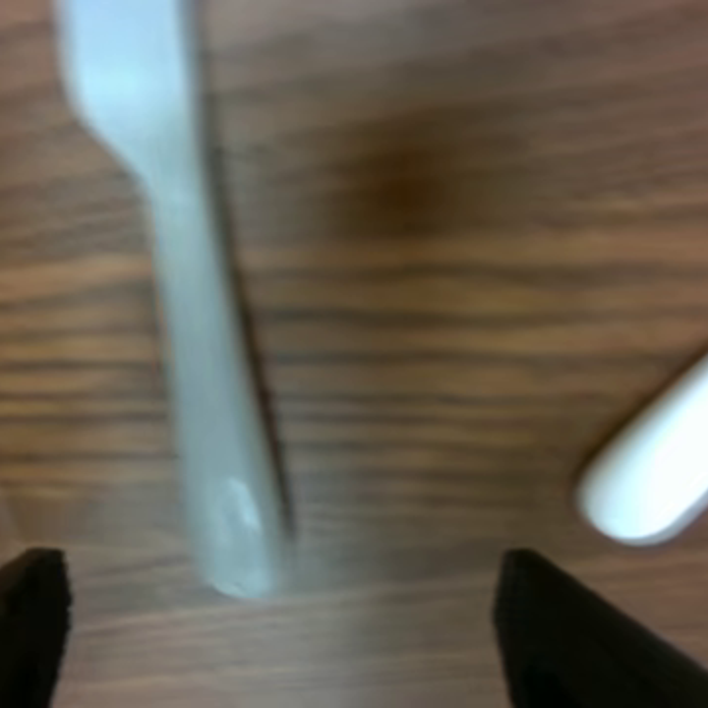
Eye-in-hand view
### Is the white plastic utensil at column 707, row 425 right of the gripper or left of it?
Right, I think.

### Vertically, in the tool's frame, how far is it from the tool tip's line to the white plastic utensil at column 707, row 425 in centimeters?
Shift 0.4 centimetres up to line up.

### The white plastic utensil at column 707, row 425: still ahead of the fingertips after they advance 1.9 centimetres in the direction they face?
Yep.

